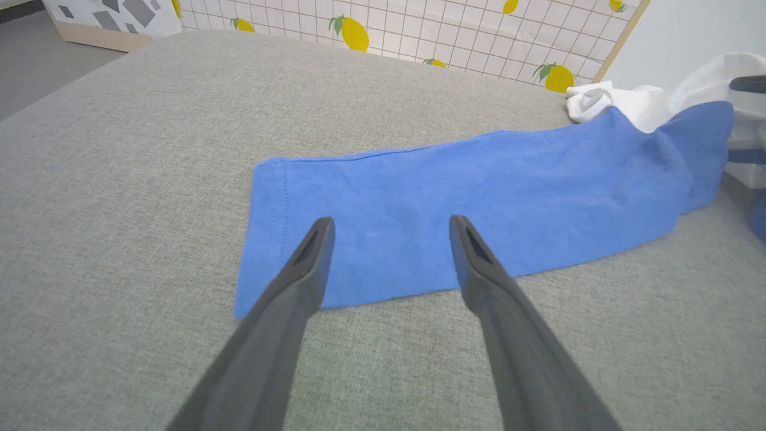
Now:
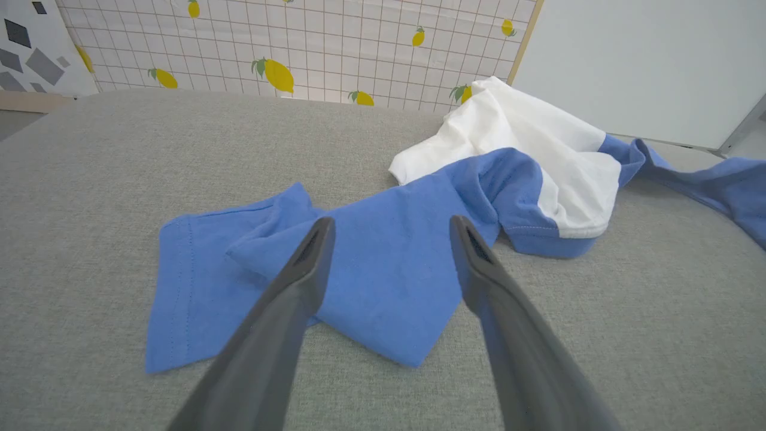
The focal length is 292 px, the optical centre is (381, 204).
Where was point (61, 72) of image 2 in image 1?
[152, 14]
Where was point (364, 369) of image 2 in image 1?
[467, 358]
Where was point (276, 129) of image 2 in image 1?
[366, 82]
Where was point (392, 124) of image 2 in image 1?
[490, 92]
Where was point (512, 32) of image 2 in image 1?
[621, 8]
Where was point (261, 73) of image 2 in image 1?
[337, 31]
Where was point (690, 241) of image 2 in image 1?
out of view
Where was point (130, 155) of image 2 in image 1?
[222, 91]
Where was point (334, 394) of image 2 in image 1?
[433, 380]
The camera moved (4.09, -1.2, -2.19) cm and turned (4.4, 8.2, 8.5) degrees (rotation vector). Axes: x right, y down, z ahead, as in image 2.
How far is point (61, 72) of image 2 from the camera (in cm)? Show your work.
Match in image 1: (152, 14)
Lens distortion: too large to triangulate
Estimated depth ≈ 83.0 cm
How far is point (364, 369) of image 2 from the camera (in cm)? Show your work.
Match in image 1: (467, 358)
Lens distortion: small
Without the rotation = (467, 358) rotated by (-4.4, -8.2, -8.5) degrees = (449, 370)
Shift in x = 449 − 364 = 85 px
Pixels from centre = 449 − 381 = 68 px
Depth = (focal length × move right − pixels from centre × move ahead) / shift = (292 × 4.09 − 68 × (-2.19)) / 85 = (1194.28 − (-148.92)) / 85 = 1343.2 / 85 = 15.8 cm
